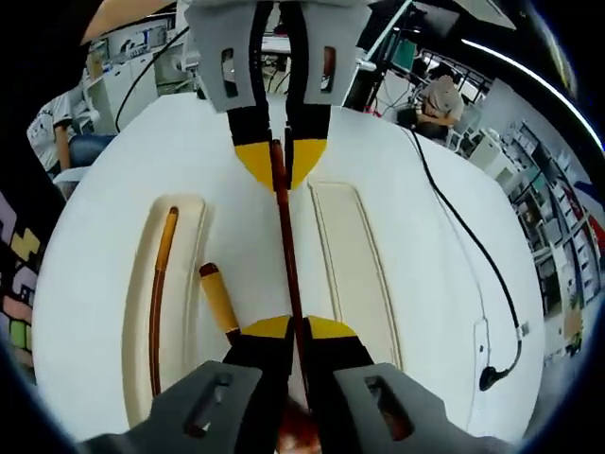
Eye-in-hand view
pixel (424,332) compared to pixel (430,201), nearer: pixel (424,332)
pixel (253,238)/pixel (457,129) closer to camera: pixel (253,238)
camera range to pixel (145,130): 23.1 cm
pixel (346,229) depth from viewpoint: 19.4 cm
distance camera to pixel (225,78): 7.2 cm
